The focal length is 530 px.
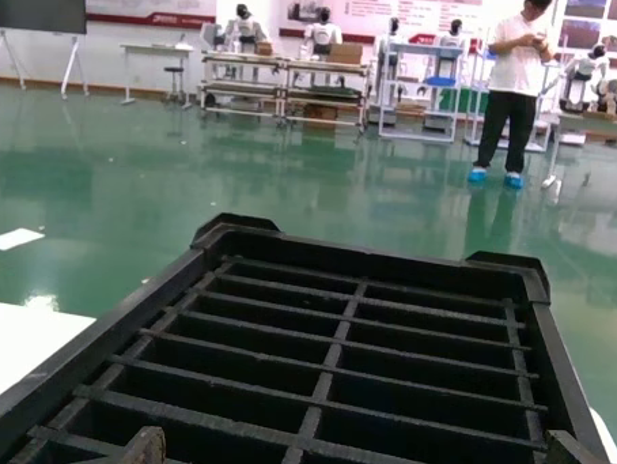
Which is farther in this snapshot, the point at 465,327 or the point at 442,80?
the point at 442,80

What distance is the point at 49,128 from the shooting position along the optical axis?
511.9 cm

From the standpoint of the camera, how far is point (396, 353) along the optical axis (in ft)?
1.359

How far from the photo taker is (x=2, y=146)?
437.0 cm

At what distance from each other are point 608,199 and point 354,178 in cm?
213.4

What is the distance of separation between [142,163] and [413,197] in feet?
6.954

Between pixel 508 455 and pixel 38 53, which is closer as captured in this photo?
pixel 508 455

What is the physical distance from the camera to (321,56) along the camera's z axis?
6.271m

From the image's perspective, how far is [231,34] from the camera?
6.337m

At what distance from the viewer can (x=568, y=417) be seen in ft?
1.045

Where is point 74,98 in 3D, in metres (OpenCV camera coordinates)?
(-3.023, -1.722, 6.865)

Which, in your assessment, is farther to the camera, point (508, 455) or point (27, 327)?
point (27, 327)

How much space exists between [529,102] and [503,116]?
21.7 cm

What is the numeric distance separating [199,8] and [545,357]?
22.942 ft

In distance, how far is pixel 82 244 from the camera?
270.3 cm

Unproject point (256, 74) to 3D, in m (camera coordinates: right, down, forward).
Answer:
(-0.627, -1.900, 6.372)

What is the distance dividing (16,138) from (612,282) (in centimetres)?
469.4

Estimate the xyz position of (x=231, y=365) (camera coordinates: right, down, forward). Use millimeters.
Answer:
(-57, 99, 402)

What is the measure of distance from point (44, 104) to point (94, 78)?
2.799ft

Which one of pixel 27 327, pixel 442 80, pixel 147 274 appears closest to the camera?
pixel 27 327

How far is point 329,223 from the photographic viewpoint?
10.760ft

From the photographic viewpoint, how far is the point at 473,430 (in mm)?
331

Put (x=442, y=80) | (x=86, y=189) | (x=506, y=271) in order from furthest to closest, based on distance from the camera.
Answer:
(x=442, y=80), (x=86, y=189), (x=506, y=271)
